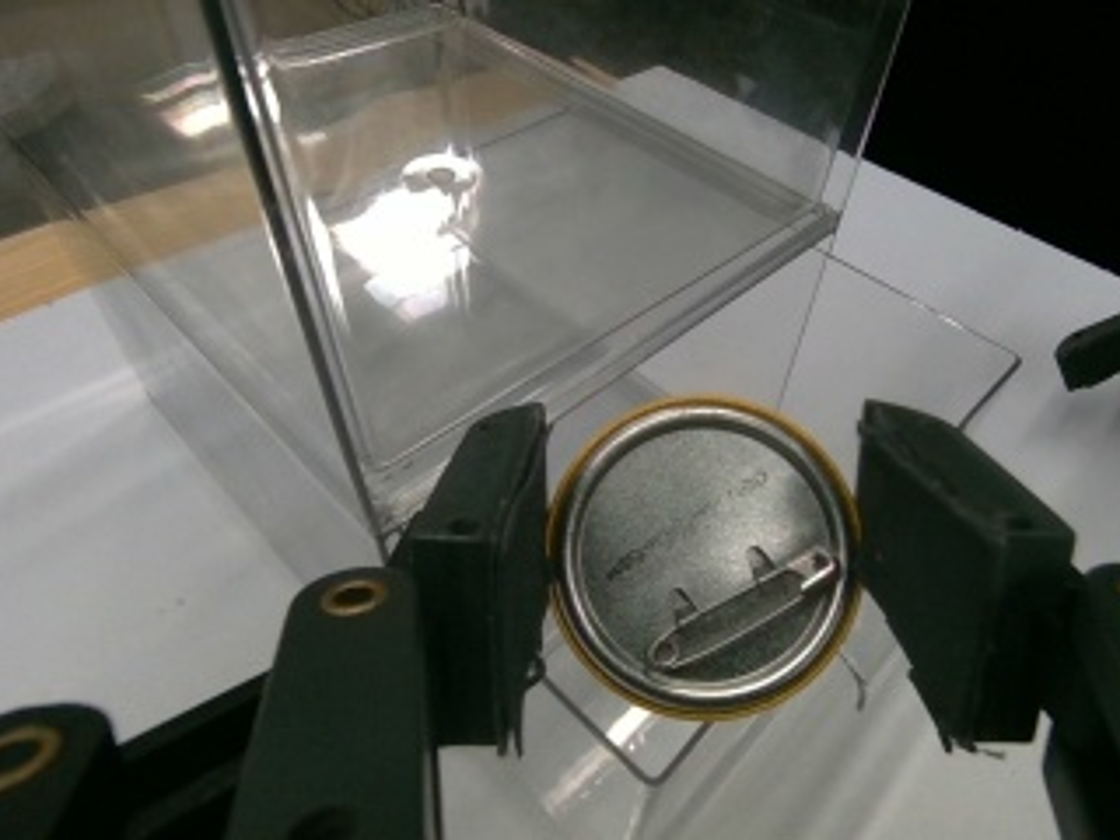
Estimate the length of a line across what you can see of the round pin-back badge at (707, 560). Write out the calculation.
Physical size ≈ 4.2 cm
Opposite edges: (707, 397), (707, 719)
Size in the image = 719 - 397 = 322 px
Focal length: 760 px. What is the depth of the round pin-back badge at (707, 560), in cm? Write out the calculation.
Depth = focal length * physical size / size in the image = 760 * 4.2 / 322 = 9.9 cm
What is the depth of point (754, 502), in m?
0.102
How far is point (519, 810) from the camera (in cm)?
21.0
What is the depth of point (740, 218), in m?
0.181
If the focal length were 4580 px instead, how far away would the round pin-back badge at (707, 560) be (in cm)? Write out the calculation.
Depth = focal length * physical size / size in the image = 4580 * 4.2 / 322 = 59.7 cm
